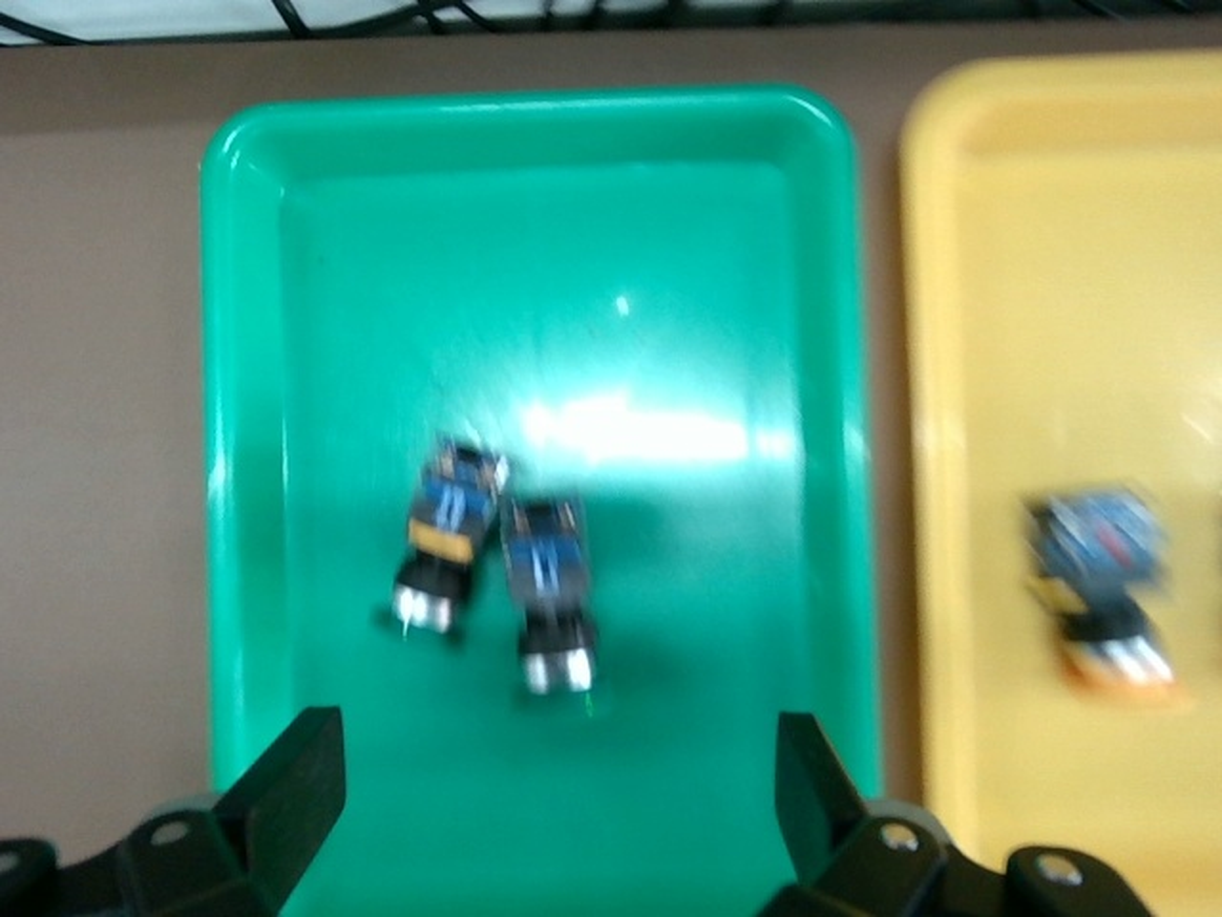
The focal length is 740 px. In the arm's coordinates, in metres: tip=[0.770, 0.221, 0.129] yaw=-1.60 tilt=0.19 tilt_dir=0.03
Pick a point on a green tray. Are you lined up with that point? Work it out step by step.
Green tray: at (344, 287)
Going straight down, the gripper lands at: (588, 647)
Error right in the picture ≈ -0.099 m
Error up in the picture ≈ 0.144 m
Picture right, in the arm's axes = (cos(yaw), sin(yaw)) = (cos(-1.60), sin(-1.60)) = (-0.029, -1.000)
Picture up, in the arm's axes = (-sin(yaw), cos(yaw)) = (1.000, -0.029)
Move = error right × picture right + error up × picture up = -0.099 × (-0.029, -1.000) + 0.144 × (1.000, -0.029) = (0.147, 0.095) m
New position = tip + move = (0.770, 0.221) + (0.147, 0.095) = (0.917, 0.316) m
Length of the move = √(0.147² + 0.095²) = 0.175 m
Lined up (within 0.02 m)? 0.175 ≥ 0.02, so no
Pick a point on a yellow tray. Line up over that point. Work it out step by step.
Yellow tray: at (1068, 287)
Going straight down, the gripper lands at: (588, 647)
Error right in the picture ≈ 0.200 m
Error up in the picture ≈ 0.138 m
Picture right, in the arm's axes = (cos(yaw), sin(yaw)) = (cos(-1.60), sin(-1.60)) = (-0.029, -1.000)
Picture up, in the arm's axes = (-sin(yaw), cos(yaw)) = (1.000, -0.029)
Move = error right × picture right + error up × picture up = 0.200 × (-0.029, -1.000) + 0.138 × (1.000, -0.029) = (0.132, -0.204) m
New position = tip + move = (0.770, 0.221) + (0.132, -0.204) = (0.902, 0.017) m
Length of the move = √(0.132² + (-0.204)²) = 0.243 m
Lined up to begin with (within 0.02 m)? 0.243 ≥ 0.02, so no
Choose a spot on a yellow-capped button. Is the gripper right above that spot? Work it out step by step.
Yellow-capped button: at (1096, 608)
Going straight down, the gripper lands at: (588, 647)
Error right in the picture ≈ 0.195 m
Error up in the picture ≈ 0.009 m
Picture right, in the arm's axes = (cos(yaw), sin(yaw)) = (cos(-1.60), sin(-1.60)) = (-0.029, -1.000)
Picture up, in the arm's axes = (-sin(yaw), cos(yaw)) = (1.000, -0.029)
Move = error right × picture right + error up × picture up = 0.195 × (-0.029, -1.000) + 0.009 × (1.000, -0.029) = (0.003, -0.195) m
New position = tip + move = (0.770, 0.221) + (0.003, -0.195) = (0.773, 0.026) m
Length of the move = √(0.003² + (-0.195)²) = 0.195 m
Lined up (within 0.02 m)? 0.195 ≥ 0.02, so no
